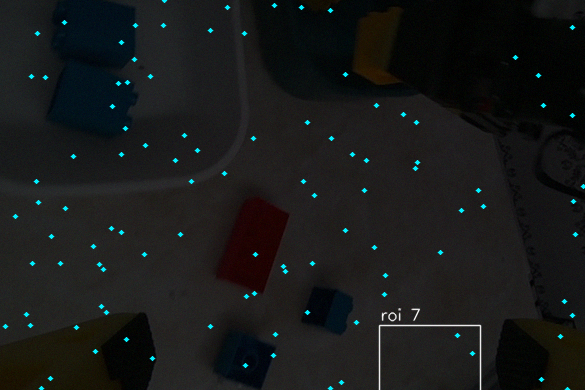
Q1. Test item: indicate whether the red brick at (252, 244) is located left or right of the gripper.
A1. left

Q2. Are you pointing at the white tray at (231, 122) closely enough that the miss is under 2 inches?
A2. no

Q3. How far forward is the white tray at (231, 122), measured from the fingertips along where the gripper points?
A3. 8.1 inches

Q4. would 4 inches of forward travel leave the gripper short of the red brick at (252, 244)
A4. yes

